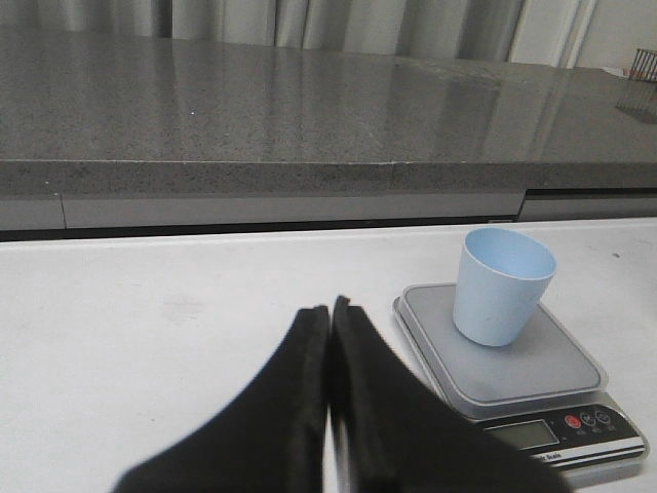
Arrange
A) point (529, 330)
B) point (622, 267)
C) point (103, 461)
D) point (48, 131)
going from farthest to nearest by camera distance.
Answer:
point (622, 267)
point (48, 131)
point (529, 330)
point (103, 461)

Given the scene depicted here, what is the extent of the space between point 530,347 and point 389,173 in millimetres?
264

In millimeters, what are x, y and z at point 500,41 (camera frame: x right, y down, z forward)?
(429, -457, 1272)

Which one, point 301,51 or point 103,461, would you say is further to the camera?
point 301,51

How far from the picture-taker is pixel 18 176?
509 mm

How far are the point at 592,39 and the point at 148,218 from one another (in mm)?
1239

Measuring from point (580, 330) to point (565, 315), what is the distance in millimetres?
23

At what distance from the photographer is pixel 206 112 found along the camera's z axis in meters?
0.696

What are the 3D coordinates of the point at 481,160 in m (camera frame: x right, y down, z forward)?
(0.198, -0.082, 0.657)

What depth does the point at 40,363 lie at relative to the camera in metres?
0.413

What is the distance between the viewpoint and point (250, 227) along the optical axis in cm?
62.7

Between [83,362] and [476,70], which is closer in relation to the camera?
[83,362]

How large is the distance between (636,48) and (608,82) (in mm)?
251

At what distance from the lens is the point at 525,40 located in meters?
1.278

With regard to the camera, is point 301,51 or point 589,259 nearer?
point 589,259

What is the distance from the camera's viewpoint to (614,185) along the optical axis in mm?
730

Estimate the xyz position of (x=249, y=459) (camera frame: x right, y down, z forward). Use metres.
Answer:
(-0.010, 0.028, 0.061)

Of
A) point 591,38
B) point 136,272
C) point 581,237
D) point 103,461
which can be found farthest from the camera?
point 591,38

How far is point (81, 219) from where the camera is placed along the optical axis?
56.6cm

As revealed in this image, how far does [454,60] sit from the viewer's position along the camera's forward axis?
123.7cm

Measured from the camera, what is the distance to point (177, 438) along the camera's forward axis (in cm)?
36.9

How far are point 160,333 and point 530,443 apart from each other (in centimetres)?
31.9

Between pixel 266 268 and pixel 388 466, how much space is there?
50.8 cm
